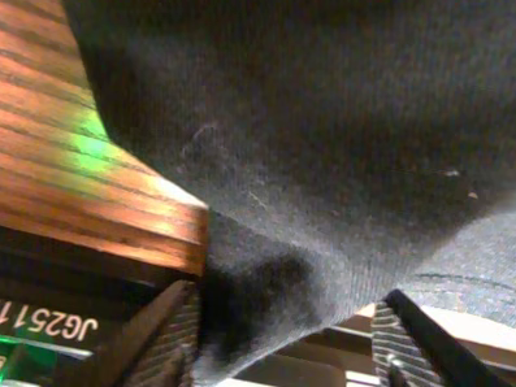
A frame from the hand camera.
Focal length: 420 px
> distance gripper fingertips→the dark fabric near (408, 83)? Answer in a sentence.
The dark fabric near (408, 83) sits 5.9cm from the gripper's fingertips.
